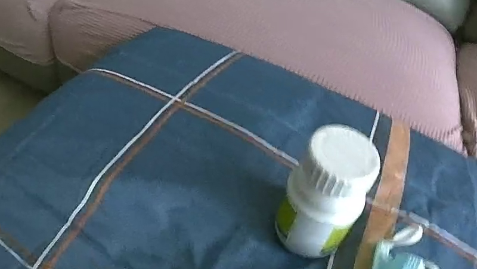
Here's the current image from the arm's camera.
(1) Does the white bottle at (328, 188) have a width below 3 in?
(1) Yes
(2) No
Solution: 1
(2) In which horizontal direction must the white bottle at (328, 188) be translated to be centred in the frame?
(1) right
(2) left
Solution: 2
